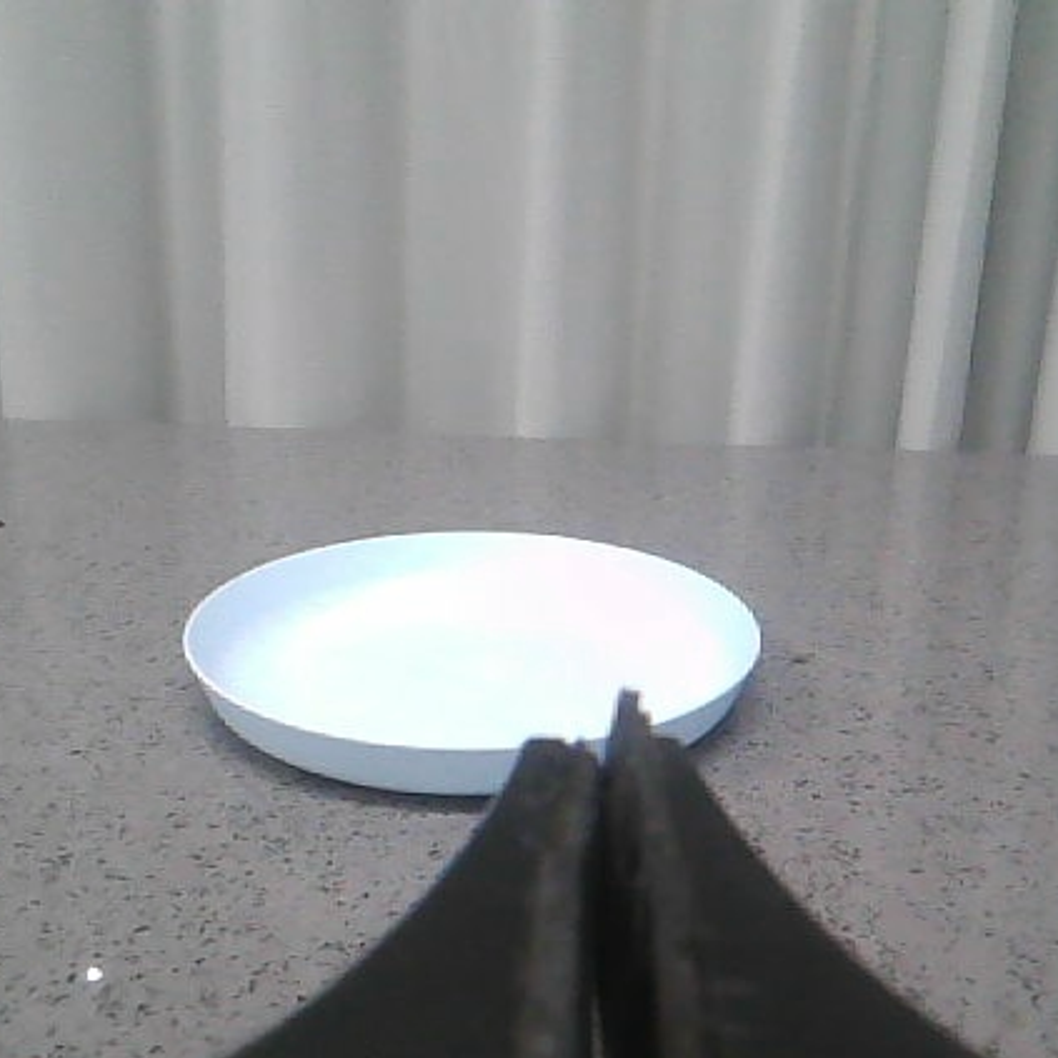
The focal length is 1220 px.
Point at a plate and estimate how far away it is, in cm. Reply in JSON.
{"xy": [471, 656], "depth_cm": 42.4}
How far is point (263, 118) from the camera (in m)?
0.68
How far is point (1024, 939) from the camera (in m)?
0.28
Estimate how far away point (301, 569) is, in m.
0.45
